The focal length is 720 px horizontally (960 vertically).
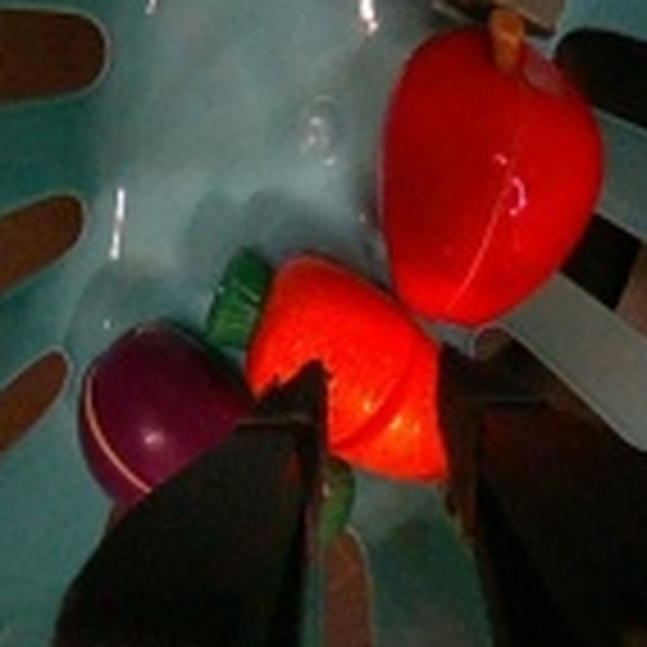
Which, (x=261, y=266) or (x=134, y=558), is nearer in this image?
(x=134, y=558)

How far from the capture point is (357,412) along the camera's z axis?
0.17 m

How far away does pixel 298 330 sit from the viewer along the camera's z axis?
7.01 inches

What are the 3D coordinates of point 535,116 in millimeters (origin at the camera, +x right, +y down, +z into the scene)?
(46, -34, 154)

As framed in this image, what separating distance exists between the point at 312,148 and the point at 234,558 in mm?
128

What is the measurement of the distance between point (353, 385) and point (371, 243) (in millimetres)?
42

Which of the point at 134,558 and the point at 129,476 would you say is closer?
the point at 134,558

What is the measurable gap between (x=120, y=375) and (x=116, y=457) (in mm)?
16

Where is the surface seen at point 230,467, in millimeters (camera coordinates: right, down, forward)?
(-13, 15, 101)

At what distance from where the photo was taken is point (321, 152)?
197mm

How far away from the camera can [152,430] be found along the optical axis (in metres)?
0.18

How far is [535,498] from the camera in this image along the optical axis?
0.304ft

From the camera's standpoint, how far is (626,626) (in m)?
0.07

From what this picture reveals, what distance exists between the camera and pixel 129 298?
0.656ft

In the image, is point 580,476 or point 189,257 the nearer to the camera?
point 580,476

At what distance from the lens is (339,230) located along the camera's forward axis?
20.3 centimetres

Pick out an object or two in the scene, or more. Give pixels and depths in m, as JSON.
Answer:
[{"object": "carrot", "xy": [348, 330], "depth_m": 0.177}, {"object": "red toy", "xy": [494, 157], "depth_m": 0.154}]

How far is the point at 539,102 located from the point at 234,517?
4.09 inches
